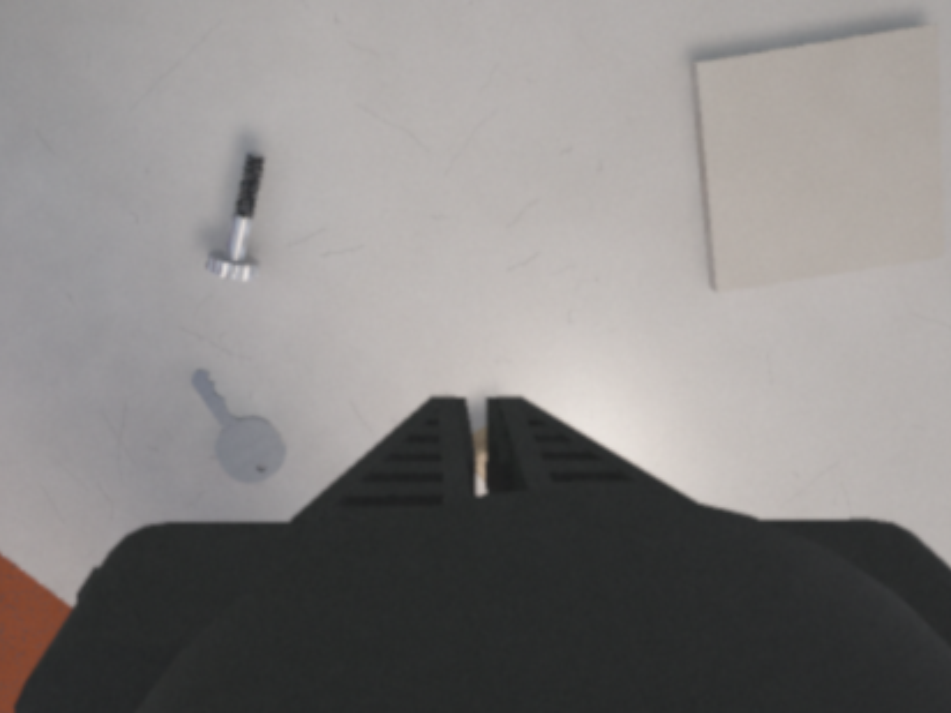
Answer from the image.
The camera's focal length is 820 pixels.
Along the approach direction, how far must the gripper still advance to reach the key at (241,437), in m? A rough figure will do.
Answer: 0.18 meters more.
Relative to the hand, does the key at (241,437) fall on the left or right?
Answer: Easy: left.
Quick one: lateral offset from the jaws to the bolt at (241,227), in m? A rough figure will do.
Answer: Looks like 0.07 meters to the left.
In the end effector's frame, what displacement reaches the spot at pixel (869,227), in m? A rough figure will do.
Answer: The move is 0.16 meters to the right, 0.01 meters up and 0.17 meters forward.
From the fingertips, how far forward (along the gripper axis) is the bolt at (241,227), in m? A rough figure will do.
Answer: The bolt at (241,227) is 0.16 meters ahead.
